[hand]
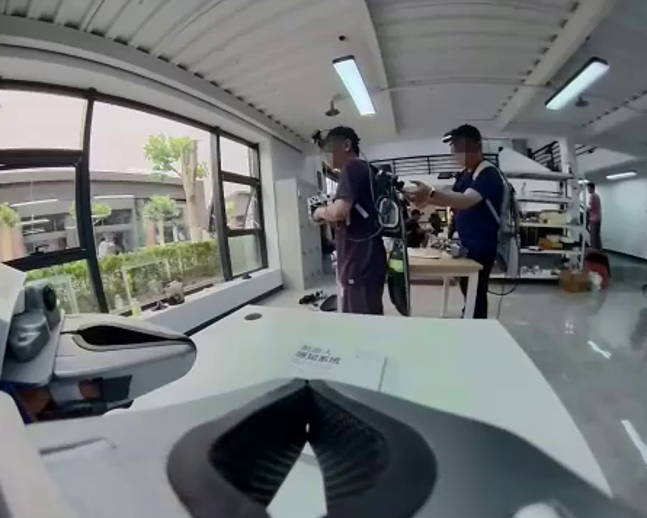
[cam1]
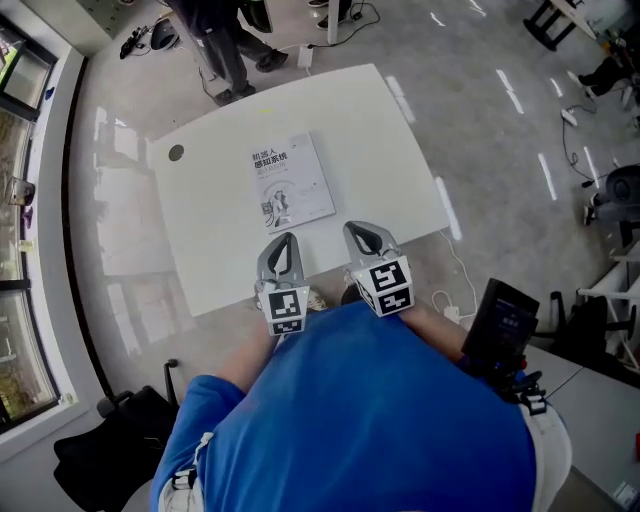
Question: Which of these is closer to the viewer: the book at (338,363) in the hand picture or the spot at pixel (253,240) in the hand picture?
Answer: the book at (338,363) in the hand picture

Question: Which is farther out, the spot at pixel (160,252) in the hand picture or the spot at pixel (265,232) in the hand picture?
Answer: the spot at pixel (265,232) in the hand picture

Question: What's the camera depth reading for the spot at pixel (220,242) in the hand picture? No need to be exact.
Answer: 2.8 m

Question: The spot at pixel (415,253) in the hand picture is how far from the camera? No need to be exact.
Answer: 1.8 m

